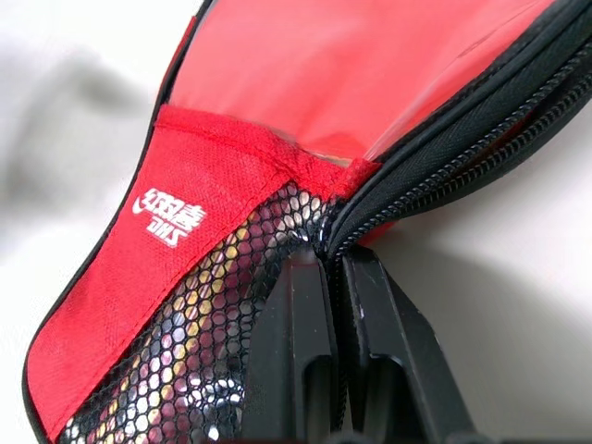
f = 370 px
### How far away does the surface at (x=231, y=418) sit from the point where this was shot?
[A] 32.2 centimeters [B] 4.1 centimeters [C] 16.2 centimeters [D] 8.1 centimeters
D

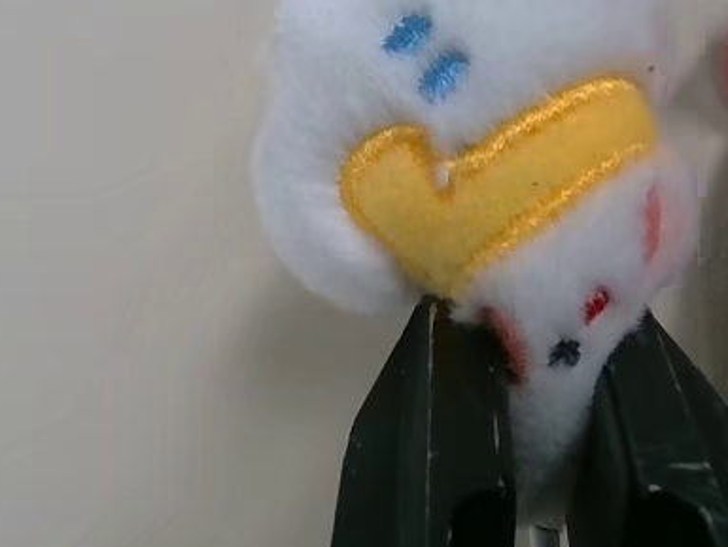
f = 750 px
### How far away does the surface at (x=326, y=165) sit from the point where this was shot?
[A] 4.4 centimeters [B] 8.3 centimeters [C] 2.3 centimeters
B

